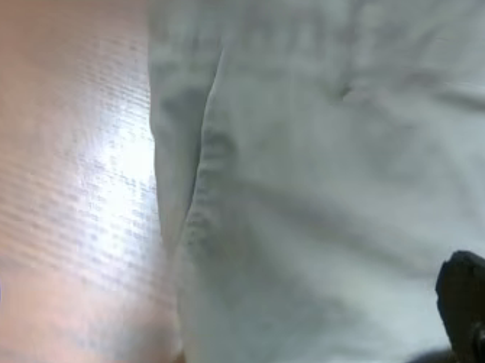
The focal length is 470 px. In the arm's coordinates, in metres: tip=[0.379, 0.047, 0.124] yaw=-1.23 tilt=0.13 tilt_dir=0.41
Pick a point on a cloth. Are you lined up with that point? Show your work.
Cloth: pixel (397, 125)
Spot straight below the gripper: (220, 89)
Offset right in the picture ≈ 0.087 m
Offset up in the picture ≈ -0.017 m
Picture right, in the arm's axes = (cos(yaw), sin(yaw)) = (cos(-1.23), sin(-1.23)) = (0.334, -0.942)
Picture up, in the arm's axes = (-sin(yaw), cos(yaw)) = (0.942, 0.334)
Move = offset right · picture right + offset up · picture up = 0.087 · (0.334, -0.942) + (-0.017) · (0.942, 0.334) = (0.013, -0.088) m
Goal = tip + move = (0.379, 0.047) + (0.013, -0.088) = (0.392, -0.041) m
Length of the move = √(0.013² + (-0.088)²) = 0.089 m
Lined up (within 0.02 m)? 0.089 ≥ 0.02, so no
